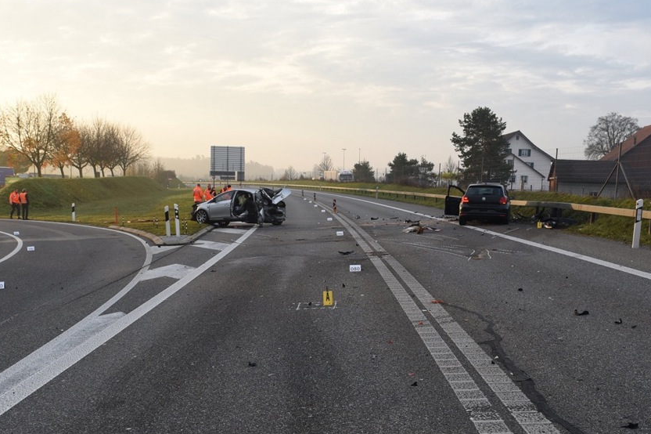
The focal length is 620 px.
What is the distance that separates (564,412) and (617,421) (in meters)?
0.33

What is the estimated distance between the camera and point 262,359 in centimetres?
566

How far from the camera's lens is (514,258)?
507 inches

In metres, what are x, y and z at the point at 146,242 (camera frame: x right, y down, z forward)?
(-5.33, 0.76, 18.12)

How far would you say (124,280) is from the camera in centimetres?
1089

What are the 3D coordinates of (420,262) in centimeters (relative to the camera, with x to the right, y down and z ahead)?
(189, 92, 1236)

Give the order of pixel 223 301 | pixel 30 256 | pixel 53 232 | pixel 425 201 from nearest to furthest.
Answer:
pixel 223 301 < pixel 30 256 < pixel 53 232 < pixel 425 201

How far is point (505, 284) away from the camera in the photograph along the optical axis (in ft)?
31.6

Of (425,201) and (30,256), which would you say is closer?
(30,256)

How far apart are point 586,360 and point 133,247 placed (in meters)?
13.6

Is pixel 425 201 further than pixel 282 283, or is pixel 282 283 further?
pixel 425 201

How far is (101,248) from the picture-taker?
17023mm

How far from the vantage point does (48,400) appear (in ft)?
15.3

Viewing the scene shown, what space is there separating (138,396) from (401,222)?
775 inches

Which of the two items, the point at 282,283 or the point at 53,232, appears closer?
the point at 282,283

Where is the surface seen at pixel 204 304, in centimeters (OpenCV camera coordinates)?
(-168, 121, 843)

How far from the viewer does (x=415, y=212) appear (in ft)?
99.4

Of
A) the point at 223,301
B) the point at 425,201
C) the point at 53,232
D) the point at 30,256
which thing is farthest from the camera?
the point at 425,201

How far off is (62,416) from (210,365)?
147 cm

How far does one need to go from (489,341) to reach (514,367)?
871mm

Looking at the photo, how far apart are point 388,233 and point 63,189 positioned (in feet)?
159

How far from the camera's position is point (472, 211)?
68.6ft

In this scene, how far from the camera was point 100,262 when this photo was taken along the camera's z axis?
13.8 meters
